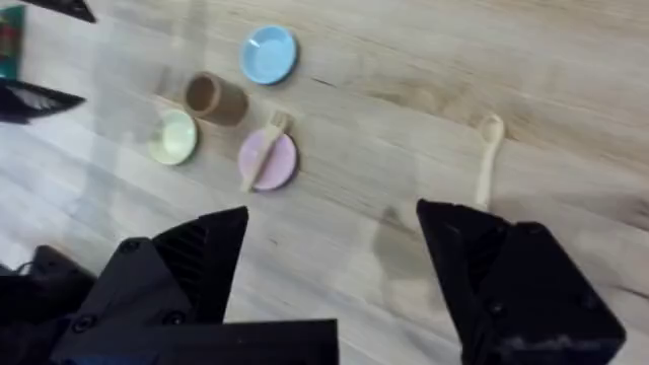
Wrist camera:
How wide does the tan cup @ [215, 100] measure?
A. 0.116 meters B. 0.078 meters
B
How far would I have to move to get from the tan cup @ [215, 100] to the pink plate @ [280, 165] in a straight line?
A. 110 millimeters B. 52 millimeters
A
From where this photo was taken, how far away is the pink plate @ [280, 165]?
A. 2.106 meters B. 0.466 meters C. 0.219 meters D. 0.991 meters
B
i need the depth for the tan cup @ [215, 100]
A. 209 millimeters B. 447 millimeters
B
